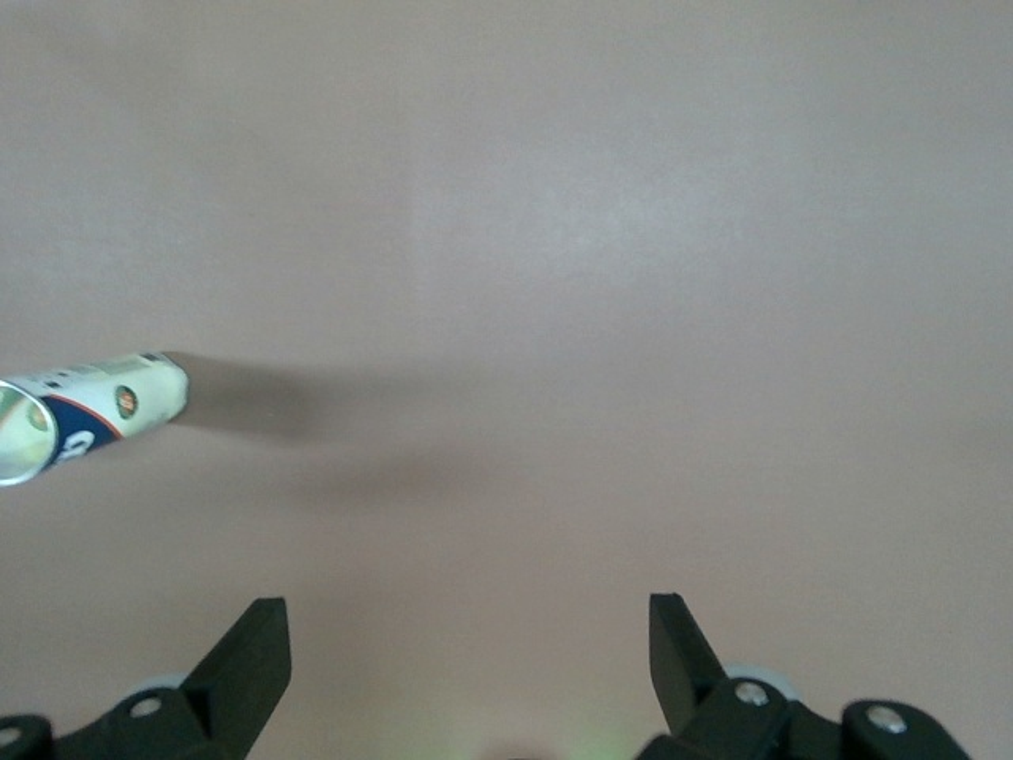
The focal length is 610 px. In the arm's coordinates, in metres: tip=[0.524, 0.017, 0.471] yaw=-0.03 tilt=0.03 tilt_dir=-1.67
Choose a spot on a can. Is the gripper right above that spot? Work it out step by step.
Can: pixel (89, 414)
Going straight down, the gripper lands at: (496, 373)
Offset right in the picture ≈ -0.309 m
Offset up in the picture ≈ -0.006 m
Picture right, in the arm's axes = (cos(yaw), sin(yaw)) = (cos(-0.03), sin(-0.03)) = (1.000, -0.030)
Picture up, in the arm's axes = (-sin(yaw), cos(yaw)) = (0.030, 1.000)
Move = offset right × picture right + offset up × picture up = -0.309 × (1.000, -0.030) + (-0.006) × (0.030, 1.000) = (-0.309, 0.003) m
New position = tip + move = (0.524, 0.017) + (-0.309, 0.003) = (0.215, 0.020) m
Length of the move = √((-0.309)² + 0.003²) = 0.309 m
Lined up (within 0.02 m)? 0.309 ≥ 0.02, so no
